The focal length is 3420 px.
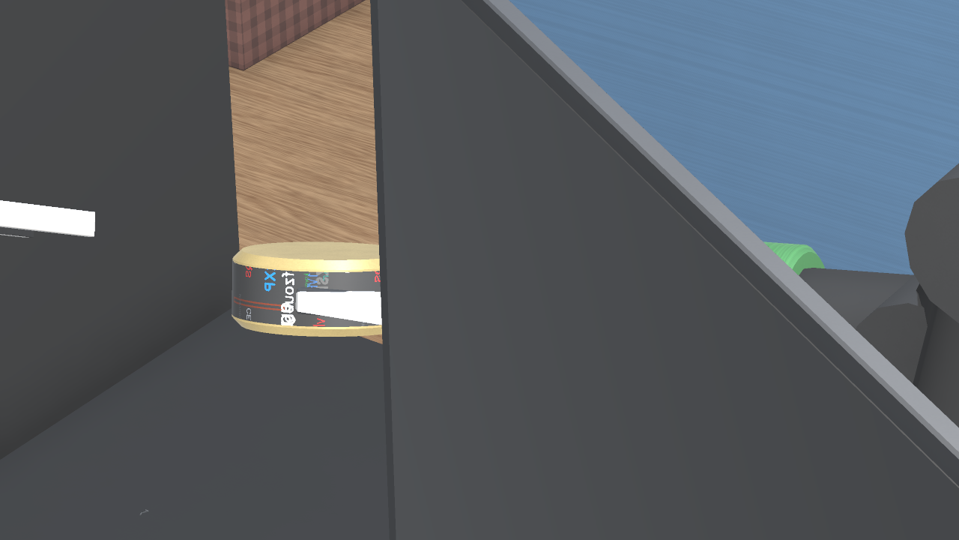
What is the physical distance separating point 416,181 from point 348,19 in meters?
2.952

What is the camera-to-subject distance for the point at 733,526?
3.471 ft

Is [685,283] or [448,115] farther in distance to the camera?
[448,115]

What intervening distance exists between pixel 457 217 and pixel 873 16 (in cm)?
66.9

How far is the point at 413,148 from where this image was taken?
1.264 m

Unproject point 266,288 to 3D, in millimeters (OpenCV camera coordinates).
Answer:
(-97, 8, 1556)

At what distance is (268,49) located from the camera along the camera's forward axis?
4107 millimetres

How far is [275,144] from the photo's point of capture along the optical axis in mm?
3914

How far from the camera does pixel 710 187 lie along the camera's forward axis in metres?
1.972

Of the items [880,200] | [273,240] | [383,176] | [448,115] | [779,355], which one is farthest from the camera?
[273,240]

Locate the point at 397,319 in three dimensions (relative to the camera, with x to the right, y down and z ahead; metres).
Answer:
(-0.032, 0.019, 1.324)

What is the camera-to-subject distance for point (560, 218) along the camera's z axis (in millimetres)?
1140

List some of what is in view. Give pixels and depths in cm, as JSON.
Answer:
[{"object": "can", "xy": [294, 269], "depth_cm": 154.9}]

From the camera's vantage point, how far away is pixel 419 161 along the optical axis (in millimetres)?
1261

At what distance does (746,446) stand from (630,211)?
0.092 metres

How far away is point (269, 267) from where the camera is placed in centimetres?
155.4

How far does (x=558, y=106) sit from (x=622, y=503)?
5.30 inches

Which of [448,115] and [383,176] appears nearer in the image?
[448,115]
